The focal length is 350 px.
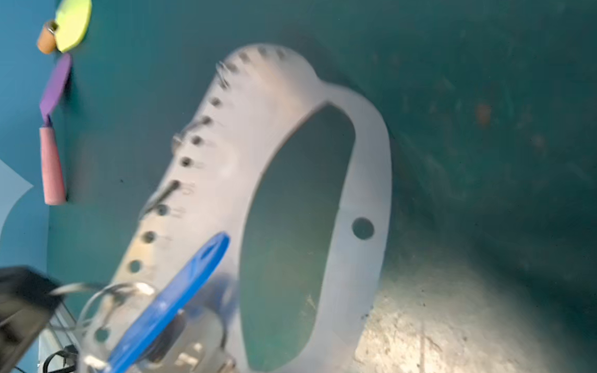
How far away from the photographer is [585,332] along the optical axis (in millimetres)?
104

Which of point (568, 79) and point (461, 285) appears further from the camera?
point (461, 285)

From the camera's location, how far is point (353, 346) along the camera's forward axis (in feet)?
0.53

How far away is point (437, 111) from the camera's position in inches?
5.42

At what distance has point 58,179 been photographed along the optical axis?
0.51 metres

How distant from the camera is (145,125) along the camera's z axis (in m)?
0.33

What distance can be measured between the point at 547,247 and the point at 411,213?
0.156 ft

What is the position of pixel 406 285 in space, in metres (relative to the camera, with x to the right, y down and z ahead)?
(0.045, 0.038, 0.144)

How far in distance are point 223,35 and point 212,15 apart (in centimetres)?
2.1

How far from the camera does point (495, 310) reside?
0.12 m

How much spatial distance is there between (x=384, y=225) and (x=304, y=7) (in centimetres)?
11.6

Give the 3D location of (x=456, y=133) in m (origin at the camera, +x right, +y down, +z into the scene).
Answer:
(0.060, -0.018, 0.132)

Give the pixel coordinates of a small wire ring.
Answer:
(115, 287)

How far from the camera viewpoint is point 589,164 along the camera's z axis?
0.10 m

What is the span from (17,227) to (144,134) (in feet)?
1.46

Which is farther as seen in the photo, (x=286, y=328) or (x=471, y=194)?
(x=286, y=328)

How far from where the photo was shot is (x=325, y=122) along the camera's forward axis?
17.7 cm

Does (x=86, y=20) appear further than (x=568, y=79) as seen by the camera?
Yes
